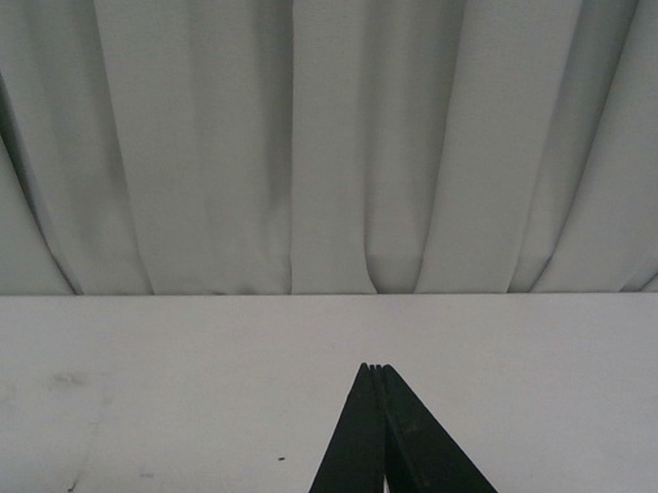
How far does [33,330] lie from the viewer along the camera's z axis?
49.5 centimetres

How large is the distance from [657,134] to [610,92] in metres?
0.051

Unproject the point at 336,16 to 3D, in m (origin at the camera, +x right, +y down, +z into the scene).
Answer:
(0.005, -0.155, 0.354)

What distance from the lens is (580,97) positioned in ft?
1.377

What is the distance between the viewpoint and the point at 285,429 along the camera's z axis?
396 millimetres

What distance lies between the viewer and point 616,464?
37.5cm

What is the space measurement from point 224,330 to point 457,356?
0.218m

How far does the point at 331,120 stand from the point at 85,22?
0.193 meters

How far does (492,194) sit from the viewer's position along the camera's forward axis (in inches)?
17.69

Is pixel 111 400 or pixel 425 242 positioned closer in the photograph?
pixel 111 400

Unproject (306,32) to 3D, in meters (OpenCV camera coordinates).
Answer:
(-0.016, -0.147, 0.360)

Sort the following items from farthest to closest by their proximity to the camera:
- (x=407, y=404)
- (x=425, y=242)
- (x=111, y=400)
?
1. (x=425, y=242)
2. (x=111, y=400)
3. (x=407, y=404)

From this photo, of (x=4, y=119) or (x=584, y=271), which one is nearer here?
(x=4, y=119)

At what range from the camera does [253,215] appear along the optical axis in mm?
469

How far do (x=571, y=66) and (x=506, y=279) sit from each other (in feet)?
0.687

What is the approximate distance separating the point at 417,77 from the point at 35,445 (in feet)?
1.327

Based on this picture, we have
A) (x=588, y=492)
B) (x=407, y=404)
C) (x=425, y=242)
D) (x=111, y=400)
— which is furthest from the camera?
(x=425, y=242)

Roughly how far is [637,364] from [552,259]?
11.7 cm

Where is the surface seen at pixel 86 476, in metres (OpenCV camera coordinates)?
(-0.172, 0.164, 0.359)

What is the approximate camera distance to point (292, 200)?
448 mm

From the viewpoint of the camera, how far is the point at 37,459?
14.58 inches

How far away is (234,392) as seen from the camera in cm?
42.9

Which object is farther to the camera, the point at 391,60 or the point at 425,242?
the point at 425,242
